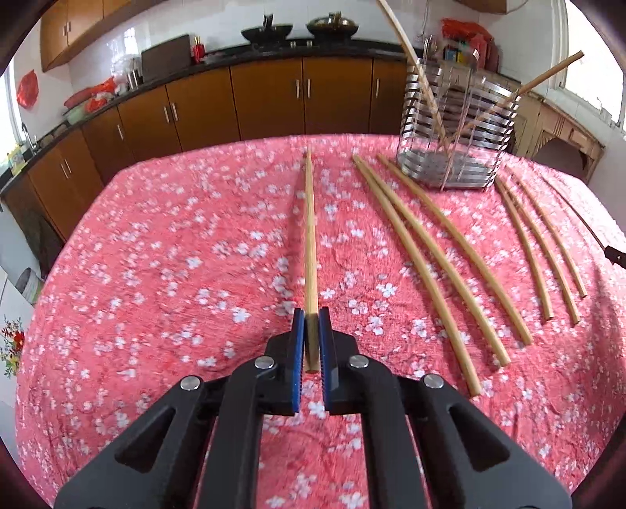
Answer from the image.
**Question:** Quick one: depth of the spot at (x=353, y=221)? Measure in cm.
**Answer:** Approximately 19.1 cm.

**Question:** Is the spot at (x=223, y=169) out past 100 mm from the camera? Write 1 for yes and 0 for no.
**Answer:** 1

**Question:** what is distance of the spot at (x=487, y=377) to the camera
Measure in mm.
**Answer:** Approximately 102 mm.

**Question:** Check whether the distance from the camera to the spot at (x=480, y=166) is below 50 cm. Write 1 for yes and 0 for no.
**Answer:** 1

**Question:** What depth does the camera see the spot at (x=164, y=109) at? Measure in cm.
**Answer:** Approximately 95.6 cm.

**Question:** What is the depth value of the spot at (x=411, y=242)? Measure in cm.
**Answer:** Approximately 16.8 cm.

